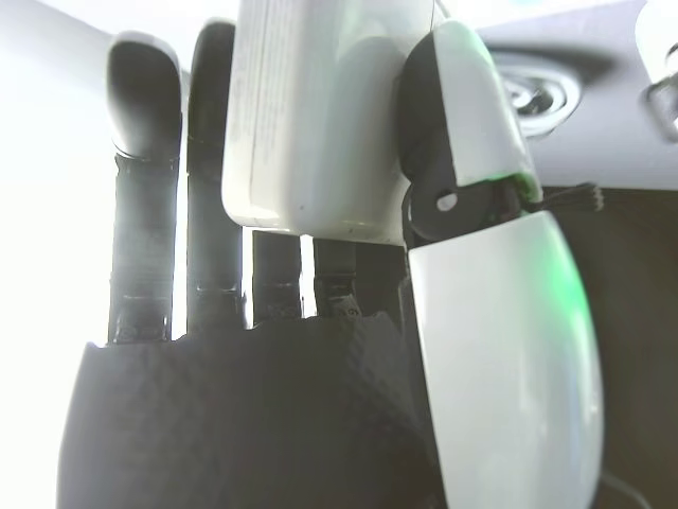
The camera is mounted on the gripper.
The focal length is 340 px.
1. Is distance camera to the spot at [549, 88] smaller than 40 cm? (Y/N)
Y
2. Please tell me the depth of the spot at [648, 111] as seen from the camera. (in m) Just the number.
0.270
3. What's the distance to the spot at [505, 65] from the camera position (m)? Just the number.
0.209
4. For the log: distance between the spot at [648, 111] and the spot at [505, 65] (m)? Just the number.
0.167
